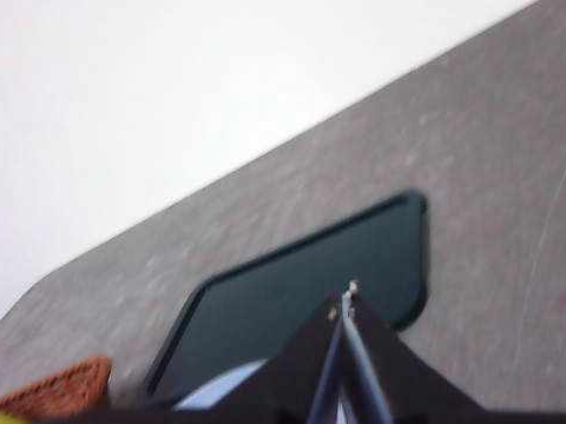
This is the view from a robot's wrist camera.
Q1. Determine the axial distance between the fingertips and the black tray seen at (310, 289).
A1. Roughly 27.3 cm ahead of the tips.

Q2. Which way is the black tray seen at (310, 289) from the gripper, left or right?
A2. Looks like left.

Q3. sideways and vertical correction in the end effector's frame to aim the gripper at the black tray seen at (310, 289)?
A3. Go 2.7 cm left and 14.8 cm down.

